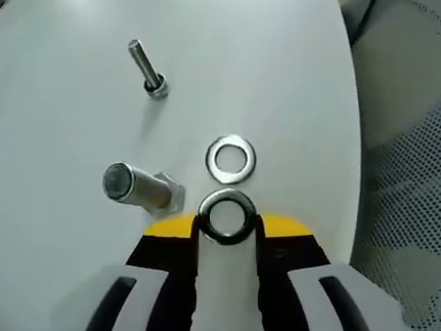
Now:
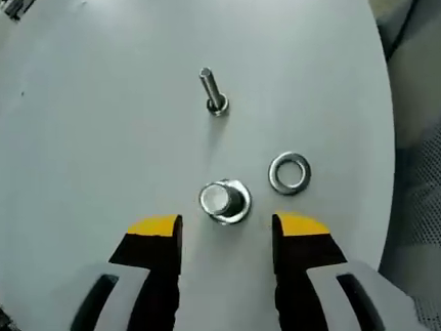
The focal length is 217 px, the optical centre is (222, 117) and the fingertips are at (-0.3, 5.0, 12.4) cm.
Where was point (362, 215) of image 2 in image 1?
[323, 210]
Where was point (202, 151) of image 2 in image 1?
[137, 134]
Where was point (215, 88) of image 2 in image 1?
[148, 64]
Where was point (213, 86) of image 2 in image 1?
[144, 61]
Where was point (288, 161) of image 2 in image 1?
[230, 145]
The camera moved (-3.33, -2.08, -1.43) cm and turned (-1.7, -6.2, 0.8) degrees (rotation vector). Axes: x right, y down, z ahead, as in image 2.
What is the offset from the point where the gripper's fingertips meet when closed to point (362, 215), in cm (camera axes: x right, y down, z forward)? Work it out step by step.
Same point in image 1: (323, 210)
Lens distortion: too large to triangulate
Depth by eye ~ 14.7 cm
Right of the camera ~ 12.4 cm
Down from the camera ~ 8.7 cm
From the fingertips = (right, down, depth) - fingertips = (12.4, 8.7, 14.7) - (-0.3, 5.0, 12.4) = (12.7, 3.7, 2.3) cm
Would the fingertips close on that exact spot? no
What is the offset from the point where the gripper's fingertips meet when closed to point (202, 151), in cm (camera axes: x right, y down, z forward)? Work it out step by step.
Same point in image 1: (137, 134)
Lens distortion: too large to triangulate
Depth by eye ~ 19.6 cm
Right of the camera = (x - centre x) * depth / focal length = (202 - 222) * 19.6 / 217 = -1.8 cm
Down from the camera = (y - centre y) * depth / focal length = (151 - 117) * 19.6 / 217 = 3.1 cm
From the fingertips = (right, down, depth) - fingertips = (-1.8, 3.1, 19.6) - (-0.3, 5.0, 12.4) = (-1.5, -1.9, 7.2) cm
Would the fingertips close on that exact spot? no
